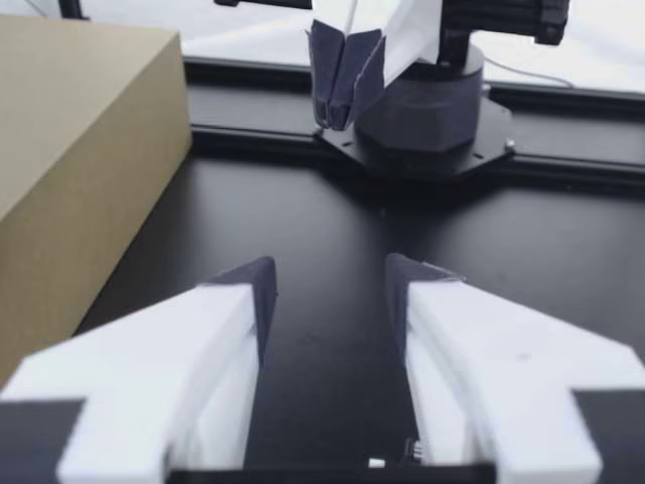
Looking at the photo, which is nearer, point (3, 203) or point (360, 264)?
point (3, 203)

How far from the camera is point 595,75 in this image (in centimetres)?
77.5

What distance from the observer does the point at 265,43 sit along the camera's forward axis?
0.852 meters

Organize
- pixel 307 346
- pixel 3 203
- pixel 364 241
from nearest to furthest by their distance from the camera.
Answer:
pixel 3 203 < pixel 307 346 < pixel 364 241

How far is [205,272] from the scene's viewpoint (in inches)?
20.11

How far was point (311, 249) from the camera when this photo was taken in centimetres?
53.5

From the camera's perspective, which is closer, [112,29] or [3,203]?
[3,203]

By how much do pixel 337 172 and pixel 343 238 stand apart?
0.102 meters

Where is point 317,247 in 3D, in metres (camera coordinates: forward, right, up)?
(0.537, -0.020, -0.007)

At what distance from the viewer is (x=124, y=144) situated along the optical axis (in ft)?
1.646

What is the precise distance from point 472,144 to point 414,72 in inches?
3.70

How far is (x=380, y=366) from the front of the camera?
43.8 centimetres

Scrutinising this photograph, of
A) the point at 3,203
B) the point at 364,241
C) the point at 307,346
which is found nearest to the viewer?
the point at 3,203

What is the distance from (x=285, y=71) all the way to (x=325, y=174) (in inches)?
8.14

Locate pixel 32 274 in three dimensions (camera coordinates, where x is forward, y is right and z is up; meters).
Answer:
(0.391, -0.189, -0.022)

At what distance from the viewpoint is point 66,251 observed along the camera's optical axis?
42.8 centimetres

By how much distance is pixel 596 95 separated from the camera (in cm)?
72.4

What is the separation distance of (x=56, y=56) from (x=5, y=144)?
141 mm

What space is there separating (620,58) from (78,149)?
64.6 cm

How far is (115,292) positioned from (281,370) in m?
0.151

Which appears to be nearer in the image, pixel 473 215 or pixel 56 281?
pixel 56 281

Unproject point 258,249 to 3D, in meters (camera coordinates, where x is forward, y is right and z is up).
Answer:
(0.534, -0.070, -0.009)

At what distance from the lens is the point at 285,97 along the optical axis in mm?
744
